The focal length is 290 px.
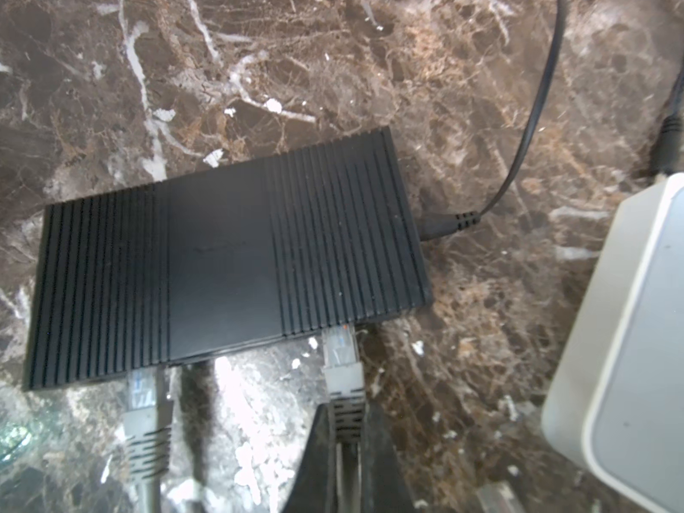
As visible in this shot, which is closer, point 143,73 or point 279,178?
point 279,178

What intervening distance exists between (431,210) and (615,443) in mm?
95

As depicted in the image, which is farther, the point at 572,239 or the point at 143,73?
the point at 143,73

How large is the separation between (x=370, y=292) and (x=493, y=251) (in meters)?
0.063

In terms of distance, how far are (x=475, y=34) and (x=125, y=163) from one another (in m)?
0.191

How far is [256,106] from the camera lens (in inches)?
5.90

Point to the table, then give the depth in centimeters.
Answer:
[251,66], 15.6 centimeters

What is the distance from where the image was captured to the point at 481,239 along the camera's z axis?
12.4cm

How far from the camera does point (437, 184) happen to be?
13.1 centimetres

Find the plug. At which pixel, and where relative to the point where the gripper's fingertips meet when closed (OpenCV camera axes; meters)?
(340,351), offset (-0.002, -0.020, 0.002)

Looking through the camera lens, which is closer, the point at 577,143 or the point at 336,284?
the point at 336,284

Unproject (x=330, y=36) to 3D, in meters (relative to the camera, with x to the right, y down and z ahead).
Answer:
(-0.006, -0.112, 0.155)

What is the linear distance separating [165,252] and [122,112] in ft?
0.331

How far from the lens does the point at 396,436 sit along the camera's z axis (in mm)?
111

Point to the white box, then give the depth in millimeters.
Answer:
(672, 332), 90 millimeters

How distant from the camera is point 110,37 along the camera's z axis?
0.558ft

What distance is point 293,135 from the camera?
0.144 m

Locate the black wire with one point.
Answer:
(523, 152)

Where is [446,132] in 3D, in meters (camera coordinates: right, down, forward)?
(0.051, -0.056, 0.137)

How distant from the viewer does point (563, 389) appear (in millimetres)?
102

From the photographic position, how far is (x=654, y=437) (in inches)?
3.31
